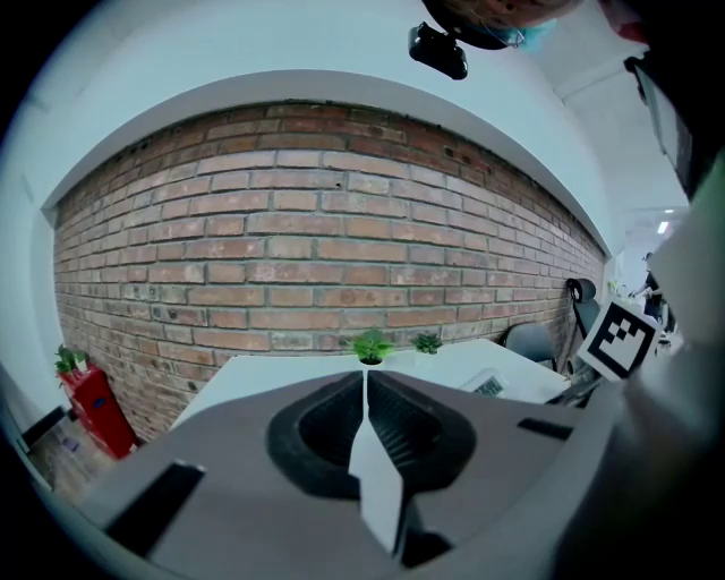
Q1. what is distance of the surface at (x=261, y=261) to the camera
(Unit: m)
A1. It's roughly 0.366 m from the lens.

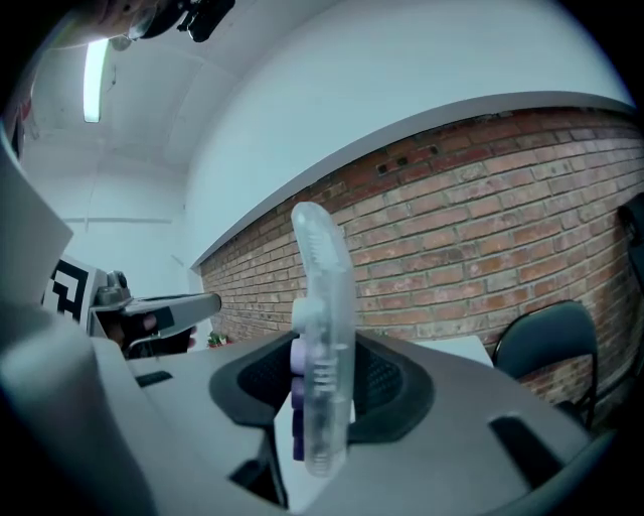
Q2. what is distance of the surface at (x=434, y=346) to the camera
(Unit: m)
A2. It's roughly 0.376 m from the lens.

